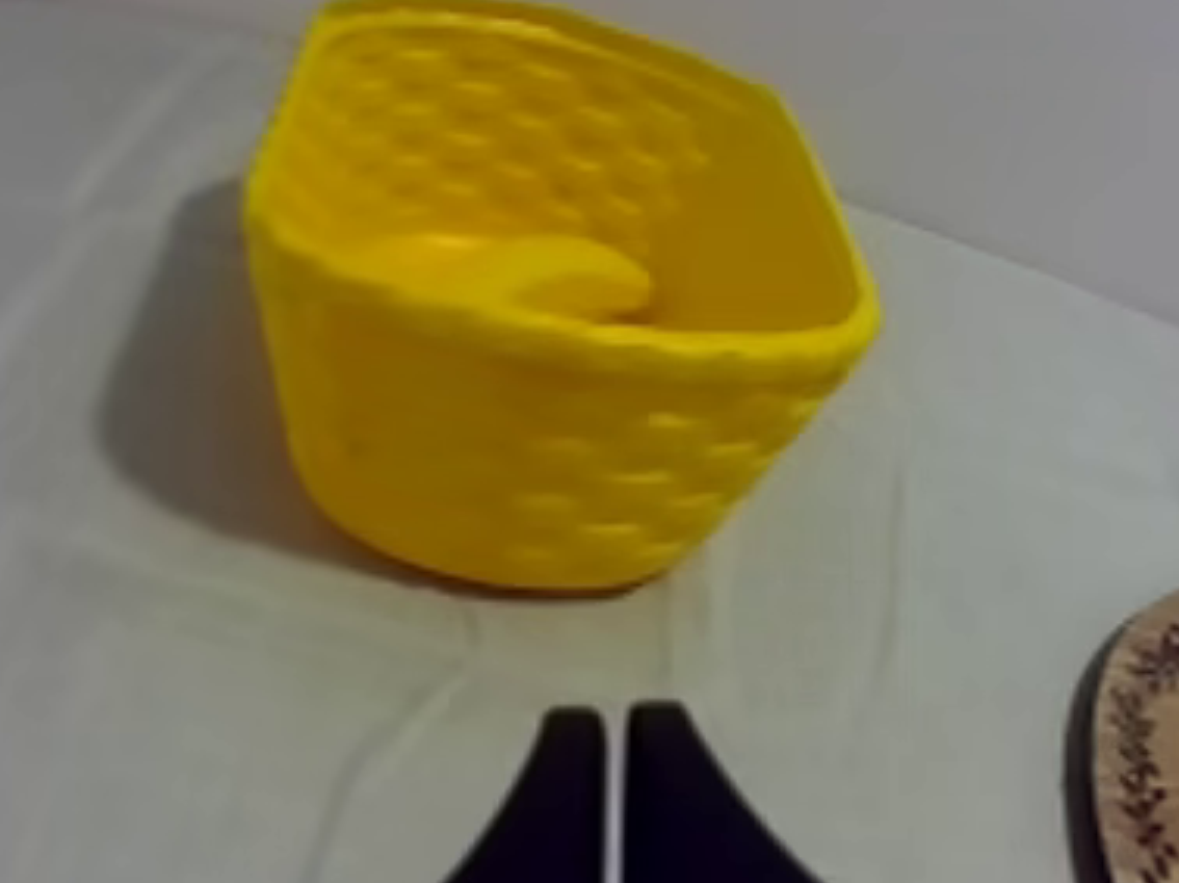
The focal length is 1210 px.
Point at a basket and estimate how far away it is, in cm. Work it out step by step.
Pixel: (528, 441)
Opposite edges: (248, 199), (816, 406)
Span in pixels = √((816 − 248)² + (406 − 199)²) = 605 px
Actual span ≈ 17.2 cm
Distance from the camera = focal length × actual span ÷ span in pixels = 1210 × 17.2 ÷ 605 = 34.4 cm
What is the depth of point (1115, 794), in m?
0.38
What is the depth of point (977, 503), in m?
0.51
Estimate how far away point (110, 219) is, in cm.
49.8
